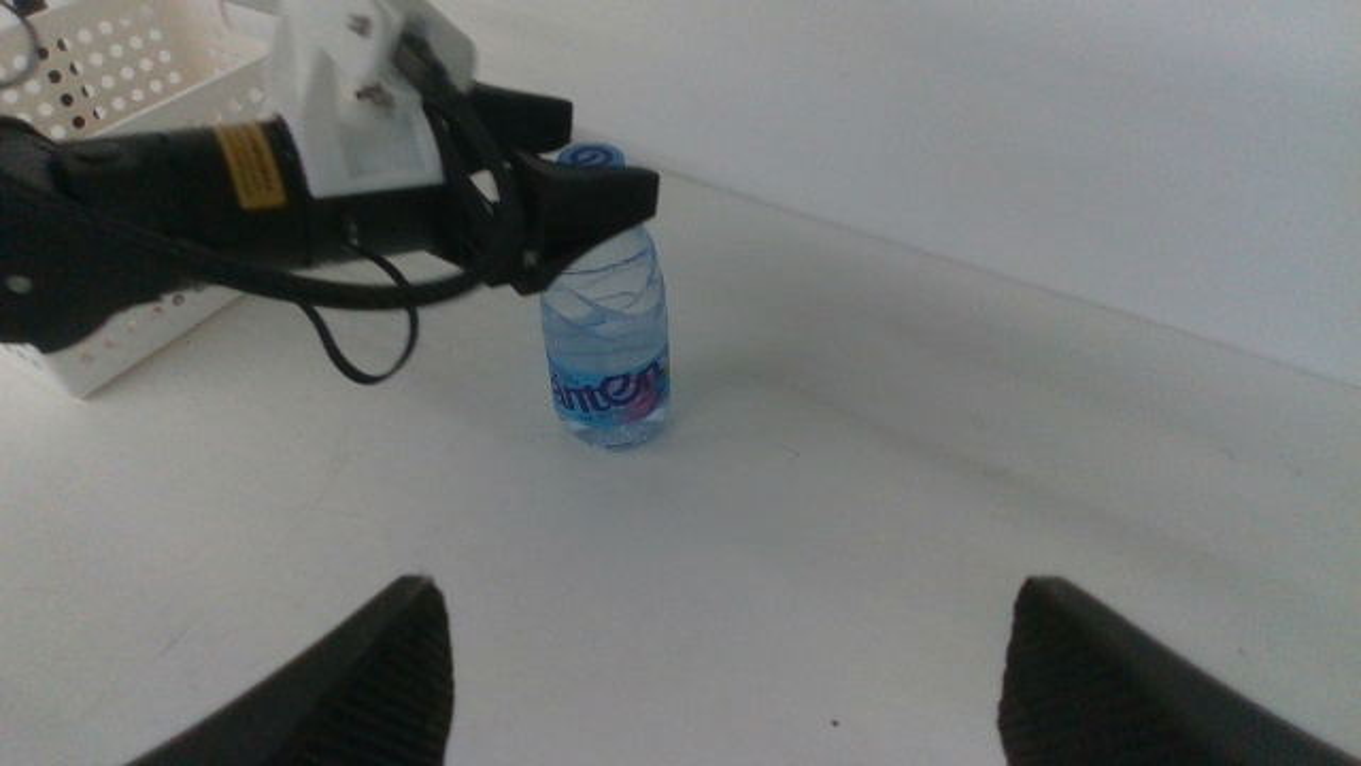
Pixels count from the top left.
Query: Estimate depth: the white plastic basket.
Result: About 66.7 cm
